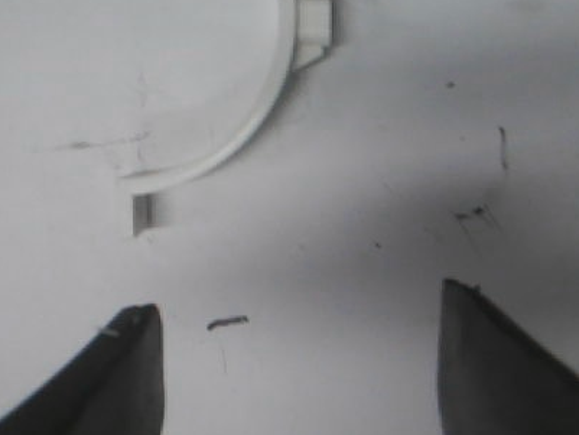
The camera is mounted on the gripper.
Input: What's the length of the vector from the point at <422, 165> to the point at <389, 369>, in cm?
Output: Around 7.7 cm, point to point.
Input: What's the length of the vector from the point at <338, 422> to the point at <530, 135>, in cm?
Output: Around 12.7 cm, point to point.
Input: What's the length of the vector from the point at <341, 252> to the point at <501, 249>, in cm?
Output: Around 5.9 cm, point to point.
Input: the depth at the point at <338, 422>, in cm?
Output: Close to 27.3 cm.
Input: What's the depth of the point at <64, 133> in this frame, in cm?
Output: Its depth is about 25.9 cm.
Input: I want to know how far the point at <389, 369> is from the camera. [cm]
Output: The depth is 26.9 cm.
